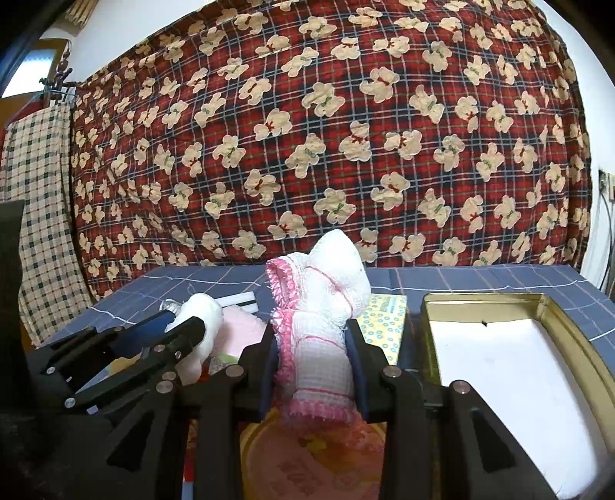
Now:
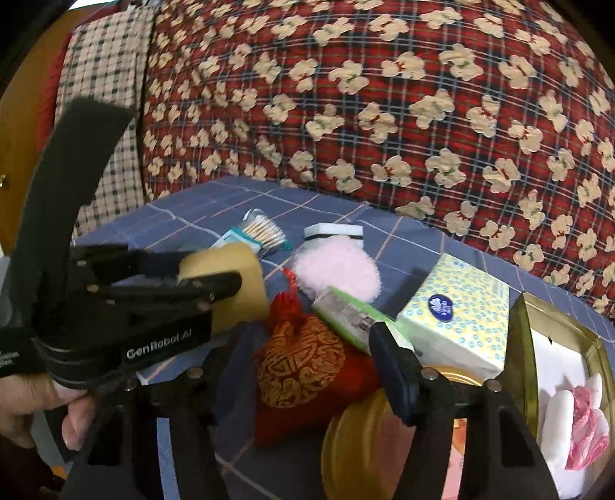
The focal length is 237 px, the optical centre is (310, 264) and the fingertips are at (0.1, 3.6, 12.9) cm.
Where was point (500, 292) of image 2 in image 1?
[391, 307]
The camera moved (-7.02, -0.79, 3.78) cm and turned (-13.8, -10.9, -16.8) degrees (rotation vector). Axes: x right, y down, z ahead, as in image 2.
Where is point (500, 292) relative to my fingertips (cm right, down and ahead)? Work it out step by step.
Match in image 1: (391, 307)
Lens distortion: too large to triangulate
Depth by eye ≈ 17.2 cm
Right of the camera ≈ 18.3 cm
Down from the camera ≈ 2.6 cm
Offset = (right, down, depth) - fingertips = (18.3, 2.6, 17.2) - (0.1, 3.6, 12.9) = (18.2, -1.0, 4.3) cm
Between the fingers? no
